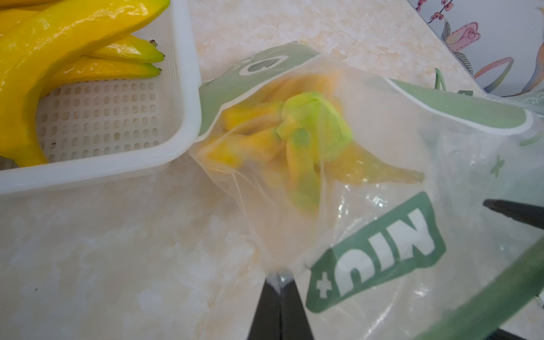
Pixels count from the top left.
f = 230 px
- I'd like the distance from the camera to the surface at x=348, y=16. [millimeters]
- 440 millimeters.
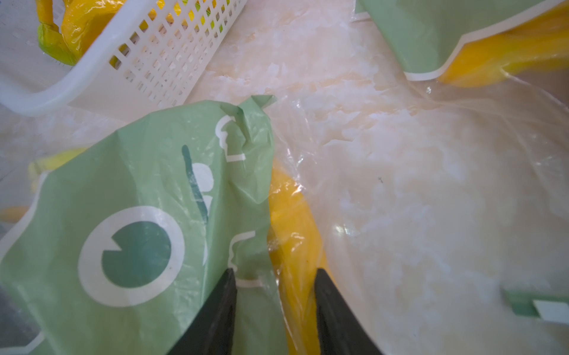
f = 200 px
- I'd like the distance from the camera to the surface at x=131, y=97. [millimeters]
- 155 millimeters.
